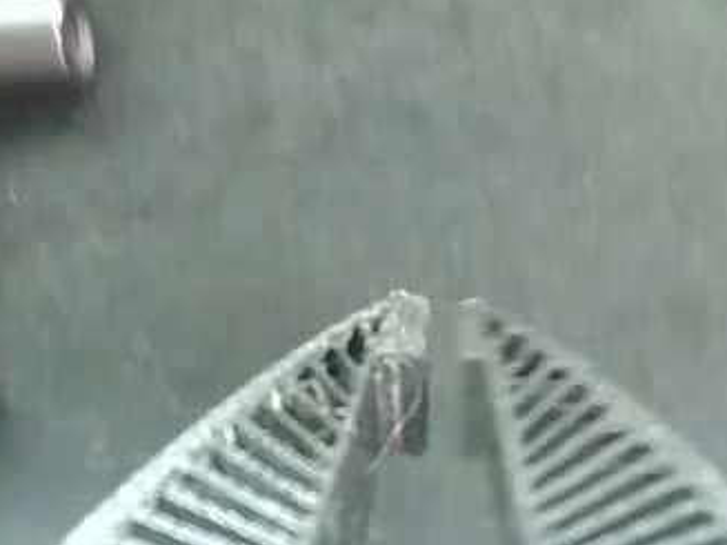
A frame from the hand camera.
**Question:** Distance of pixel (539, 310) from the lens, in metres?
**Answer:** Roughly 0.162m from the viewpoint.

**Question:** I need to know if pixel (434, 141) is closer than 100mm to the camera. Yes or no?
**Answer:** no

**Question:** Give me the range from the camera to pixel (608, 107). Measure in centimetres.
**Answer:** Close to 17.0cm.

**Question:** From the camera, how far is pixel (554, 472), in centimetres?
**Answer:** 9.7cm, roughly.

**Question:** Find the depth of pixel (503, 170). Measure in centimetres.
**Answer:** Pixel (503, 170) sits about 16.9cm away.

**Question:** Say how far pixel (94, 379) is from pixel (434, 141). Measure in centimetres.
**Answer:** The distance is about 6.6cm.

